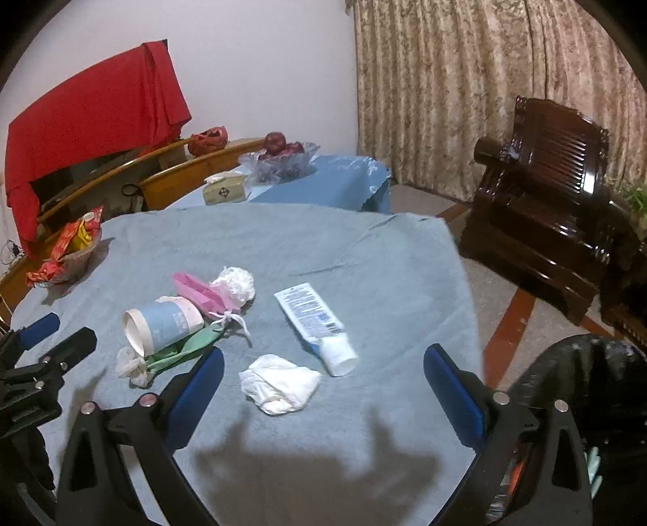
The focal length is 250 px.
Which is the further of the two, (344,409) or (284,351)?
(284,351)

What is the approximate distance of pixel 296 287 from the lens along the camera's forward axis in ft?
1.01

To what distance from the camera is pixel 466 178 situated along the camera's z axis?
1683 mm

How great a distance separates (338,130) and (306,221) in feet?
6.92

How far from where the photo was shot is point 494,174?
0.92 m

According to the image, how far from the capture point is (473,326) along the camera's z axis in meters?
0.21

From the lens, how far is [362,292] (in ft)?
0.96

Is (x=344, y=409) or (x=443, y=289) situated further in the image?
(x=443, y=289)

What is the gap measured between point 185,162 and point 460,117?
1951 millimetres

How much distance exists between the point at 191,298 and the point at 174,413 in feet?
0.66

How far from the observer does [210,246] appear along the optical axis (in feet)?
1.39

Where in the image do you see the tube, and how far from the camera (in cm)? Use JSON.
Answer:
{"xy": [315, 319], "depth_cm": 25.4}

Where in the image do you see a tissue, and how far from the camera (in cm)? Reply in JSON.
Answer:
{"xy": [281, 382], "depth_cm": 17.2}

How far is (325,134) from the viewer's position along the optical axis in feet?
6.70

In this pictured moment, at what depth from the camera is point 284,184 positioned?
0.68 m

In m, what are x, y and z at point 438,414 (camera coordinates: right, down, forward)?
(0.087, 0.105, 0.154)

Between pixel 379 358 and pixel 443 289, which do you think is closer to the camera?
pixel 379 358

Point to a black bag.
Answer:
(586, 380)

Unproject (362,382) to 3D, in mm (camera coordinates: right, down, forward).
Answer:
(34, 93, 201)

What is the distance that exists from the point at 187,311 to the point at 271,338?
0.313ft
